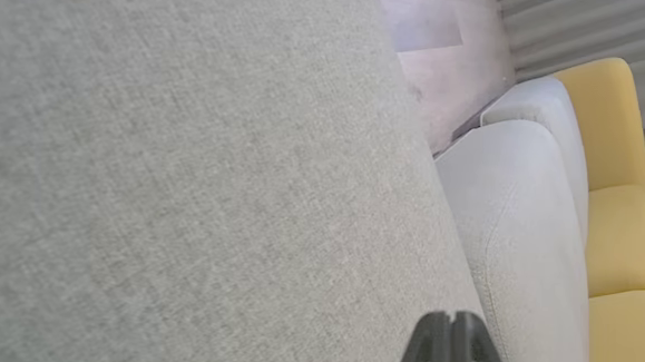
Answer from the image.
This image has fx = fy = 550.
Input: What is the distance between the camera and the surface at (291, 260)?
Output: 8.0 in.
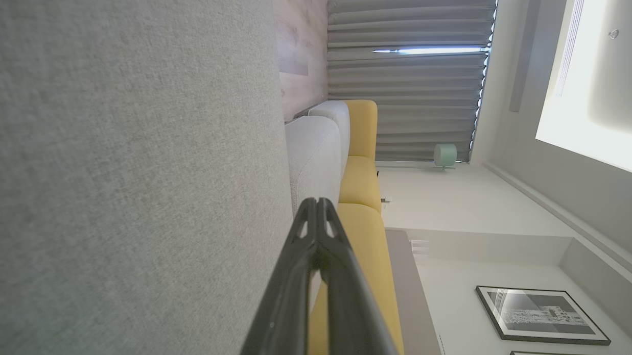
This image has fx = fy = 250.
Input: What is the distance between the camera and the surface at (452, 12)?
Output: 119.1 in.
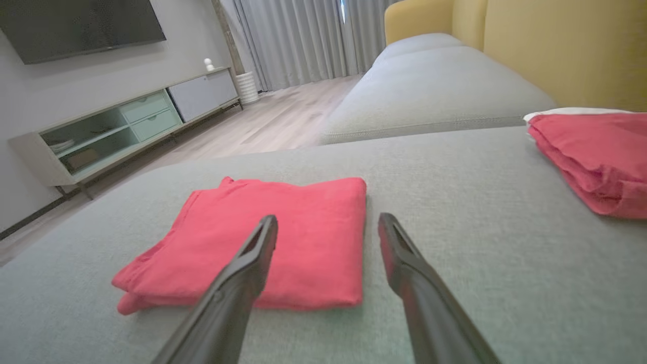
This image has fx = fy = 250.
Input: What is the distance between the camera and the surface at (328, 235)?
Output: 7.6 in.
